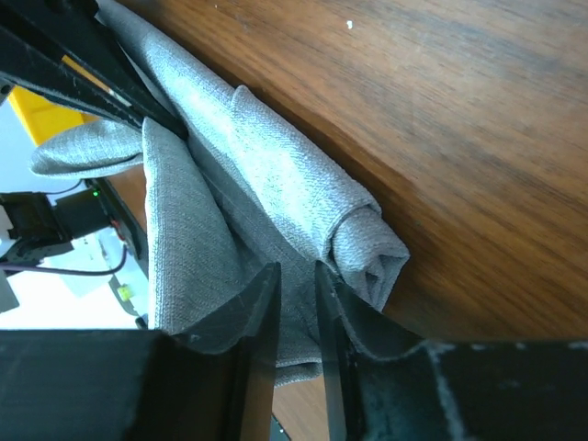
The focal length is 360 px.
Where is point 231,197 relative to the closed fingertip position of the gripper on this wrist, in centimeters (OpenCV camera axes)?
(-3.3, -3.2, 3.1)

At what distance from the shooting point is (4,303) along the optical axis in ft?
3.221

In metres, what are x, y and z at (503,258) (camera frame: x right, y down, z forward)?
(0.051, 0.008, 0.091)

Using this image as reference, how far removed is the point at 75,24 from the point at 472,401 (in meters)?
0.191

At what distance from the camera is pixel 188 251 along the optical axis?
151mm

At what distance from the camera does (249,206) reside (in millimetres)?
171

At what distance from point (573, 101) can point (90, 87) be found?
18.1 centimetres

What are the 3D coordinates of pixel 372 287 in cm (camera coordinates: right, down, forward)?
(2.3, 2.0, 11.8)

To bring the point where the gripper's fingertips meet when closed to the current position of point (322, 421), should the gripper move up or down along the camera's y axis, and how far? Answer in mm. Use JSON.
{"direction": "down", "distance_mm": 113}

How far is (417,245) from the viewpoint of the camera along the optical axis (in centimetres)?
11.1

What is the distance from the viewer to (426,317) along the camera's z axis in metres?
0.121

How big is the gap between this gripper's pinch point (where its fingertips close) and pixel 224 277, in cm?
3.6

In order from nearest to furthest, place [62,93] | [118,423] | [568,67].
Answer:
[118,423], [568,67], [62,93]

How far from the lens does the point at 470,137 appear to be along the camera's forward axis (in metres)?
0.085

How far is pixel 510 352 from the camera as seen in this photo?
0.108 feet

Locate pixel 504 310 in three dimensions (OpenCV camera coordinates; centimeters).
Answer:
(5.5, 2.3, 9.7)

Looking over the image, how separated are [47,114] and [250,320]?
481 millimetres

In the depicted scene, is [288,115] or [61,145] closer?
[288,115]

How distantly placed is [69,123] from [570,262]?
0.535 m

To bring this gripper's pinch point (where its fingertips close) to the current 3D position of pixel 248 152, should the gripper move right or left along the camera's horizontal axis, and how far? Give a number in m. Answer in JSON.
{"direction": "left", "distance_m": 0.019}

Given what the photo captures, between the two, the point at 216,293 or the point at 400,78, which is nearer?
the point at 400,78

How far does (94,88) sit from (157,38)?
1.52 inches

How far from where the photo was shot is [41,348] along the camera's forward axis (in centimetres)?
3.3

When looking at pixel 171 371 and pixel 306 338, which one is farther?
pixel 306 338

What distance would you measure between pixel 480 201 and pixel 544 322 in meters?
0.034

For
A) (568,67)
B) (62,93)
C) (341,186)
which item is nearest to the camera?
(568,67)

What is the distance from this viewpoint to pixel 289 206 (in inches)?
5.14
